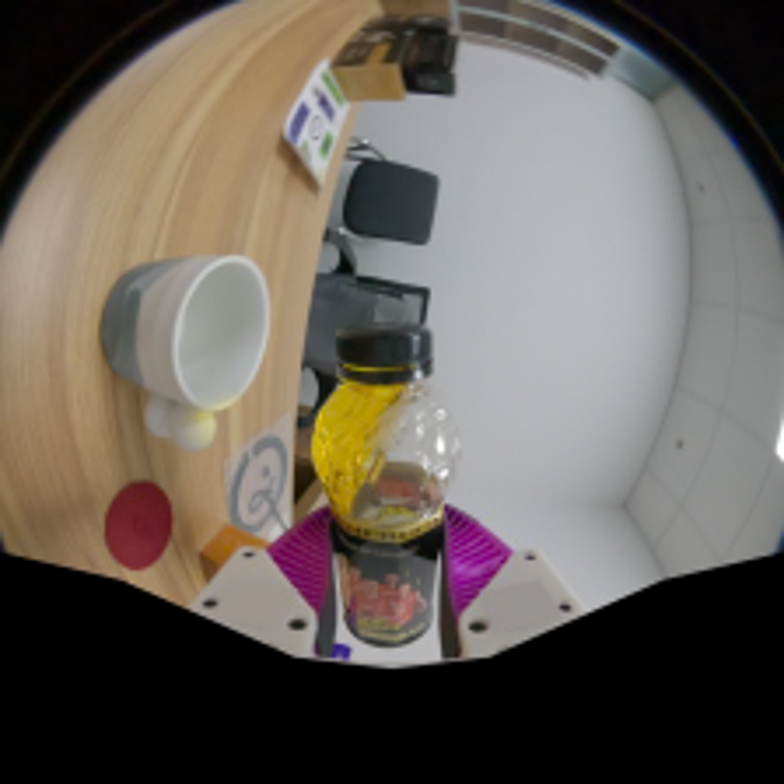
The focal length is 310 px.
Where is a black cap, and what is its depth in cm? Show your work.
Position in the image: (376, 351)
Edges: (337, 355), (432, 355)
Span in the image = 432 - 337 = 95 px
Actual span ≈ 3.2 cm
Depth = focal length · actual span / span in the image = 310 · 3.2 / 95 = 10.4 cm
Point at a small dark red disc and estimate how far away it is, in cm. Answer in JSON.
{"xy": [152, 519], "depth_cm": 18.3}
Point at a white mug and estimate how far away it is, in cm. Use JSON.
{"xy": [194, 334], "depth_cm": 18.5}
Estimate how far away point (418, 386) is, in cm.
10.4
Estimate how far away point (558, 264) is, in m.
1.343
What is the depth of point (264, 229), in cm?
27.7
